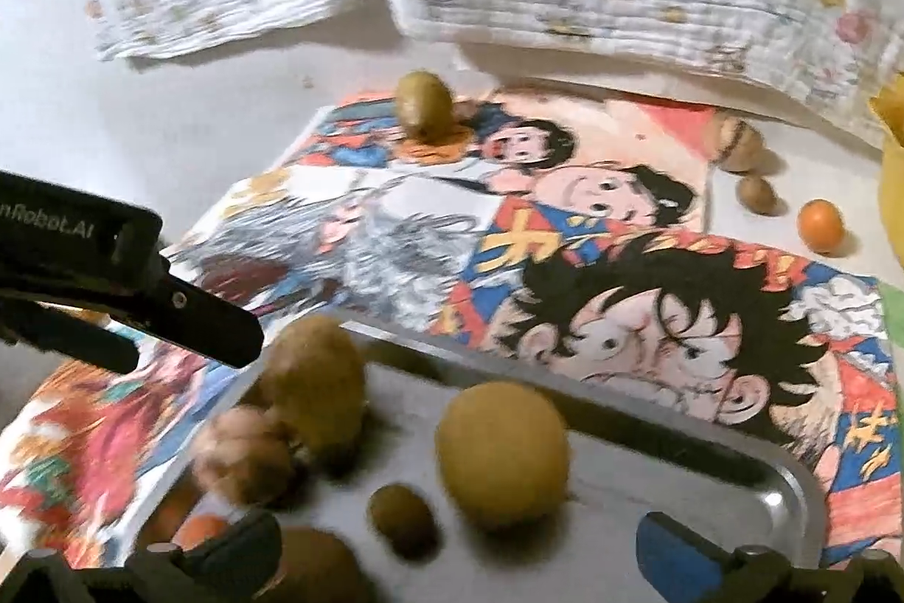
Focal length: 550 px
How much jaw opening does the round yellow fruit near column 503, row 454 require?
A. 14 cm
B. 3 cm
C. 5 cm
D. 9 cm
C. 5 cm
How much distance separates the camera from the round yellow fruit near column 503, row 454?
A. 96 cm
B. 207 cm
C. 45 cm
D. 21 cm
D. 21 cm
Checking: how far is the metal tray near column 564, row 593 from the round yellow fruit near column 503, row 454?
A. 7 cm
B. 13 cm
A. 7 cm
